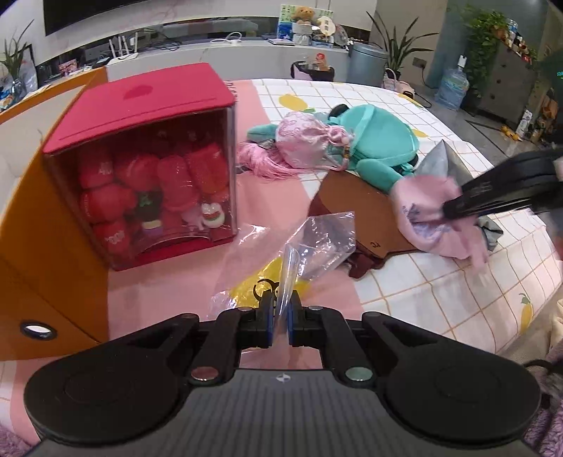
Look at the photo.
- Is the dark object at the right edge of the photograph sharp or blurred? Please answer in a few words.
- It is blurred.
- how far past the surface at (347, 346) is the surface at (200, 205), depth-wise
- Approx. 96 mm
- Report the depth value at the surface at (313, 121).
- Approx. 259 mm
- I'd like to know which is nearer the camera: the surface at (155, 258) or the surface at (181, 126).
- The surface at (181, 126)
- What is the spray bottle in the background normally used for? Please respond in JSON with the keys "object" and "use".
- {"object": "spray bottle", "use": "spraying liquid"}
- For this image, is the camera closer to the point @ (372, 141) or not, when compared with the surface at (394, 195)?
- Nope
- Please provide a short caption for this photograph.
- Gripper above a cluttered table
